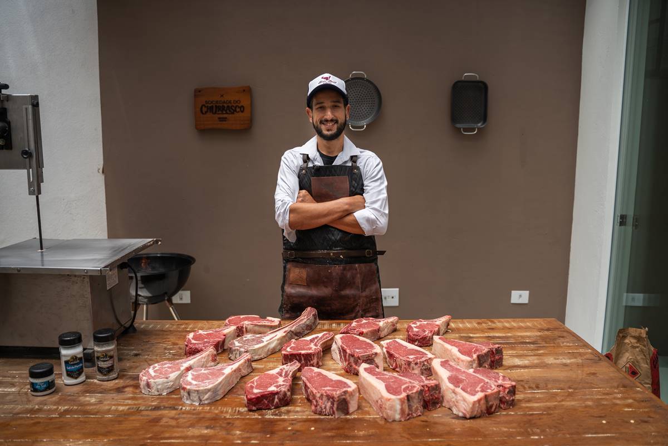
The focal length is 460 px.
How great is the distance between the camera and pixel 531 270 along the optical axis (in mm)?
4133

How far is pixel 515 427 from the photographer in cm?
151

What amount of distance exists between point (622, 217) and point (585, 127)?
87cm

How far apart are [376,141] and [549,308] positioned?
7.19 ft

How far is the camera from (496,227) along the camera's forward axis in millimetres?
4066

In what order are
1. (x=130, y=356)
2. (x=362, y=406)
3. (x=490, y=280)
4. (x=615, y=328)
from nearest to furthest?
(x=362, y=406)
(x=130, y=356)
(x=615, y=328)
(x=490, y=280)

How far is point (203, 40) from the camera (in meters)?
3.86

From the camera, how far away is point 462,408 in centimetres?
157

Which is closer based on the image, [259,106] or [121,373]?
[121,373]

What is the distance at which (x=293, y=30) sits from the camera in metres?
3.84

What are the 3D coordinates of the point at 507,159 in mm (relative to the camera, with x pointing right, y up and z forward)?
(1508, 549, 3996)

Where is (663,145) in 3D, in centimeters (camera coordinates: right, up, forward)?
(212, 50, 296)

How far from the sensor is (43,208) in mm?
3918

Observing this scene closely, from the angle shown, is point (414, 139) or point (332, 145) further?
point (414, 139)

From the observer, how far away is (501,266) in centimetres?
412

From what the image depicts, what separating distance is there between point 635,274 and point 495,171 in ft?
4.33

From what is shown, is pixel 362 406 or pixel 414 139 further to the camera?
pixel 414 139

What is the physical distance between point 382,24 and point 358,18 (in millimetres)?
206

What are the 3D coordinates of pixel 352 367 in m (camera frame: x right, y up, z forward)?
(0.08, -0.58, 1.86)

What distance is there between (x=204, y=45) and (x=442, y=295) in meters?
2.99

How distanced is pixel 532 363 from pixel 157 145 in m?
3.37

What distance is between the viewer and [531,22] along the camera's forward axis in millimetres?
3854

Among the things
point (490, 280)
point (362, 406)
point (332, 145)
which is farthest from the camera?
point (490, 280)
